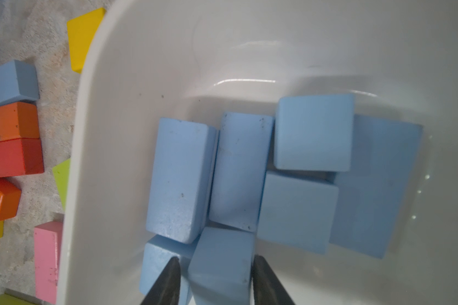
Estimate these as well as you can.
Operator: Seen from the wrist camera, if the gripper carried a box over to the blue cube at pixel (314, 120), which way would the gripper move, right or left?
Robot: right
Operator: Which direction, right or left as seen in the image, should the red block at pixel (11, 158) be nudged to get it farther from the blue cube at pixel (314, 120)?
Robot: left
Operator: If a marble started at the red block at pixel (11, 158) and rolled straight toward the left edge of the photo, would it cross the photo's centre line?
Robot: no
Operator: Which of the image's two halves, right or left, should you print if you want the green brick at pixel (60, 170) out of the print?
Robot: right
